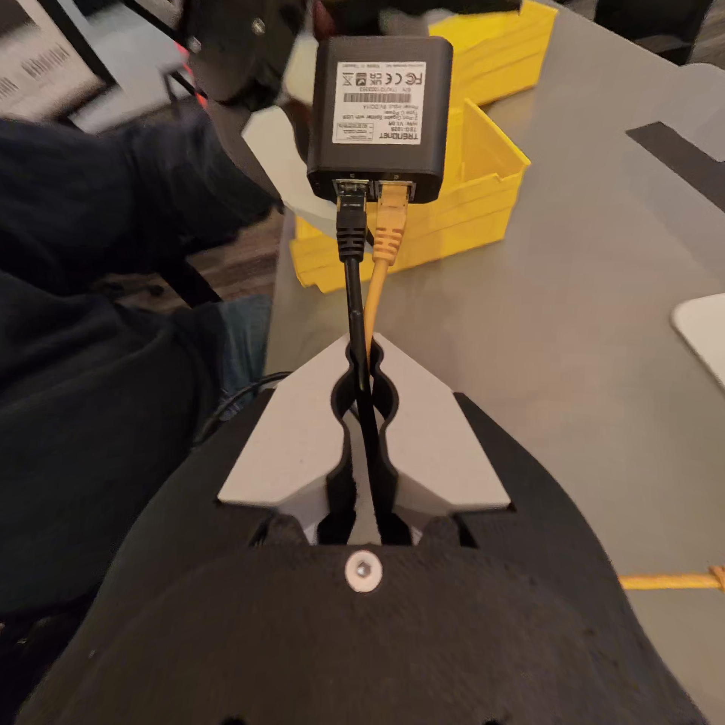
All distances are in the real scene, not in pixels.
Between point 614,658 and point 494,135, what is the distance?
1.591ft

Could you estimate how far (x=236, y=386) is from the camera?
412 millimetres

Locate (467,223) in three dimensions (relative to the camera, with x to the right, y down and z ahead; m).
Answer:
(0.132, -0.175, 0.383)

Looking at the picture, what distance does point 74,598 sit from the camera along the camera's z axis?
0.233m

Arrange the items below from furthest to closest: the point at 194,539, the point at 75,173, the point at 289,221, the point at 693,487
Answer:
the point at 289,221
the point at 75,173
the point at 693,487
the point at 194,539

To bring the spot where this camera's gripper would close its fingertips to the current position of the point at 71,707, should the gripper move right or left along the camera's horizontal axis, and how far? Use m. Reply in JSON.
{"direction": "left", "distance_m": 0.036}

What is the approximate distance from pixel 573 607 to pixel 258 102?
0.744 ft

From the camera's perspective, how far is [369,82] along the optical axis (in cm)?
10.9

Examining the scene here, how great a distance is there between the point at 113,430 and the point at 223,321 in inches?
8.89

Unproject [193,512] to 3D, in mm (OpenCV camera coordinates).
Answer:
(-34, 30, 62)

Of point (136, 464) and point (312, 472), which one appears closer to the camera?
point (312, 472)

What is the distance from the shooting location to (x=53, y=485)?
0.227 meters

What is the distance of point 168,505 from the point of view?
2.47 inches

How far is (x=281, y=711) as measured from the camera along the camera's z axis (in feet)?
0.121

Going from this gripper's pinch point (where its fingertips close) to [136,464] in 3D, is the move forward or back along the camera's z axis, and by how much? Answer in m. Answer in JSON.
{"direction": "forward", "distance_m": 0.123}

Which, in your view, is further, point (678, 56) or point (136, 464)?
point (678, 56)

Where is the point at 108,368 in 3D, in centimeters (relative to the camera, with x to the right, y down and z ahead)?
(-23.1, 0.6, 27.7)

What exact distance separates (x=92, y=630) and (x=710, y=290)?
19.29 inches

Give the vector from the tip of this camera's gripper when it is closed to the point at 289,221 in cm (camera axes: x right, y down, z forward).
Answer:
(-14.0, -25.6, 43.1)

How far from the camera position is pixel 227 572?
4.9 centimetres

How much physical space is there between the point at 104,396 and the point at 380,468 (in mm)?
300

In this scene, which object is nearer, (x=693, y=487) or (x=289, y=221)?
(x=693, y=487)

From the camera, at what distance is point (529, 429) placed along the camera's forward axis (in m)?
0.287

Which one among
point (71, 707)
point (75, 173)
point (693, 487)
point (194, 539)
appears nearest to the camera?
point (71, 707)

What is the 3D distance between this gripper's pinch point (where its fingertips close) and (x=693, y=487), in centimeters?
29.3

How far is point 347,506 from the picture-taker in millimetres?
290

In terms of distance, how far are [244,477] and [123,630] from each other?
0.029 m
